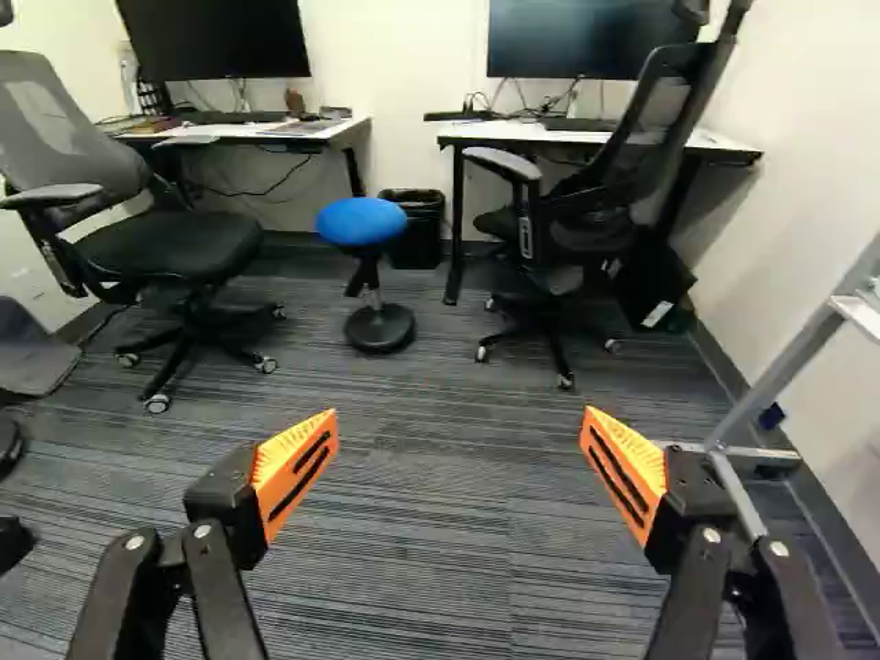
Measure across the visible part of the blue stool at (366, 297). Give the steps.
Actual span ≈ 58.6 cm
Endpoints: (359, 199), (371, 351)
Span in pixels = √((371 - 359)² + (351 - 199)²) = 152 px
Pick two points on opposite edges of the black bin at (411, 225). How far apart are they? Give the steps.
Actual span ≈ 44.6 cm
Endpoints: (411, 190), (411, 268)
Span in pixels = 268 - 190 = 78 px
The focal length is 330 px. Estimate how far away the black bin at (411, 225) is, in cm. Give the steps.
Distance = focal length · actual span / span in pixels = 330 · 44.6 / 78 = 188.7 cm
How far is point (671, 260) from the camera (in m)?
1.56
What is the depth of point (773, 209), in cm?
113.8
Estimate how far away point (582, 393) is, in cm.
128.2
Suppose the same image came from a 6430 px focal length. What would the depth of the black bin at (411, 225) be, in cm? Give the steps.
Distance = focal length · actual span / span in pixels = 6430 · 44.6 / 78 = 3676.6 cm
